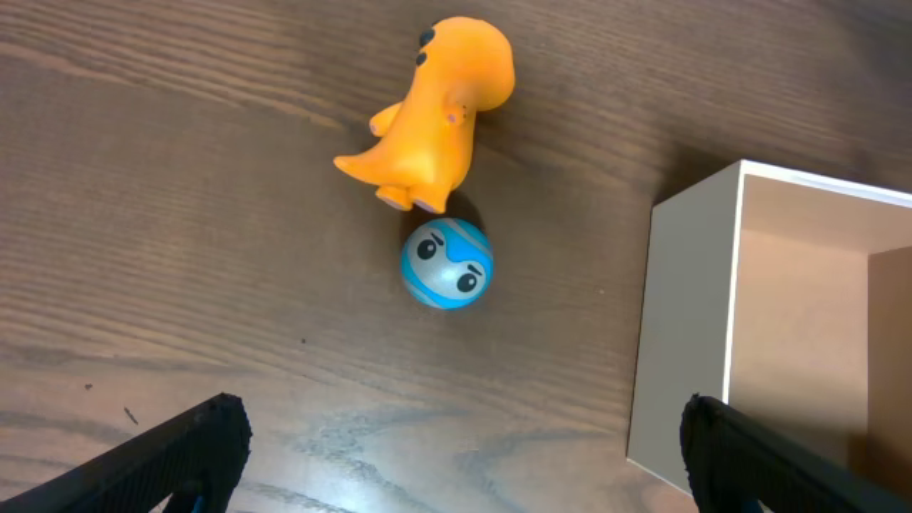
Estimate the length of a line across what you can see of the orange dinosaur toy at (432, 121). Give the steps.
Physical size ≈ 13.5 cm
Endpoints: (380, 198), (497, 29)
Apparent size = √((497 − 380)² + (198 − 29)²) = 206 px
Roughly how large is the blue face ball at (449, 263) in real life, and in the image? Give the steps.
Physical size ≈ 5.5 cm
Endpoints: (401, 263), (492, 263)
Apparent size = 492 − 401 = 91 px
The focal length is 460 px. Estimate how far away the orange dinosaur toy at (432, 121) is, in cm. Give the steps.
Distance from the camera = focal length × physical size / apparent size = 460 × 13.5 / 206 = 30.1 cm
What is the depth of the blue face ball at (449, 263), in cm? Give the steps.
Distance from the camera = focal length × physical size / apparent size = 460 × 5.5 / 91 = 27.8 cm
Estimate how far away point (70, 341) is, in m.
0.30
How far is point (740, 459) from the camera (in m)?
0.08
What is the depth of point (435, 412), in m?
0.32
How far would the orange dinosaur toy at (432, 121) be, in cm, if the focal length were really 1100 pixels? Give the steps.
Distance from the camera = focal length × physical size / apparent size = 1100 × 13.5 / 206 = 72.1 cm
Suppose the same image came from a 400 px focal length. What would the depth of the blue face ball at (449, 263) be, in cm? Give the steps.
Distance from the camera = focal length × physical size / apparent size = 400 × 5.5 / 91 = 24.2 cm
